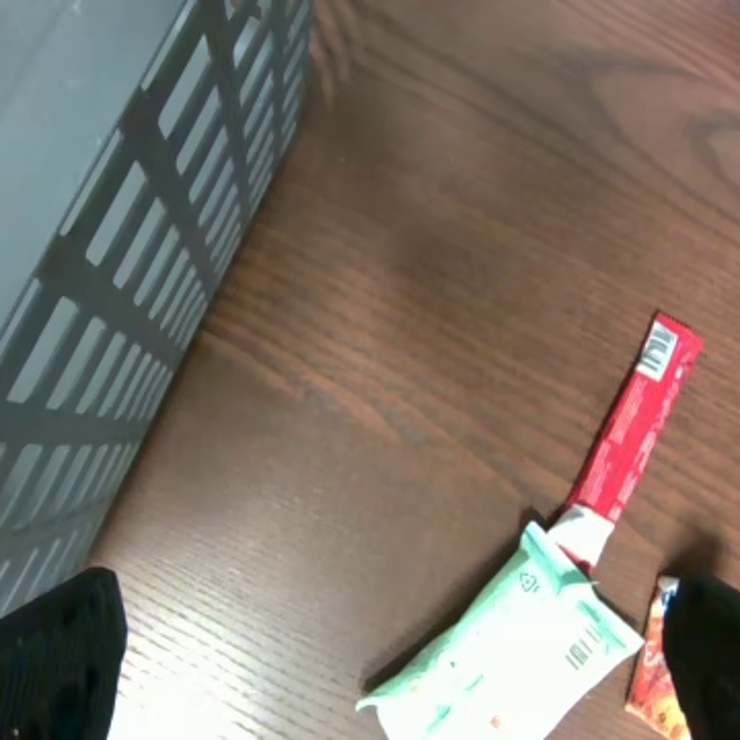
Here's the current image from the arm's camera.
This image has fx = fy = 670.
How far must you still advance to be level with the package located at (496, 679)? Approx. 15.8cm.
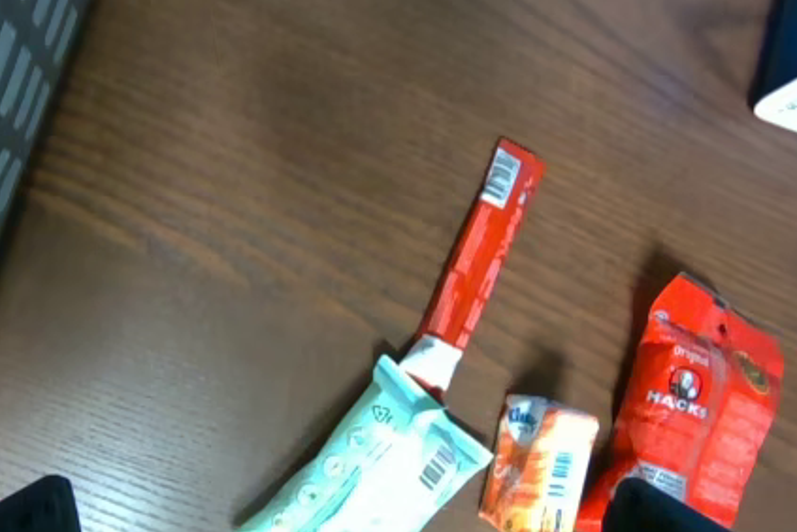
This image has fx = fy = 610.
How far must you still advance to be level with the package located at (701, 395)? Approx. 20.4cm.
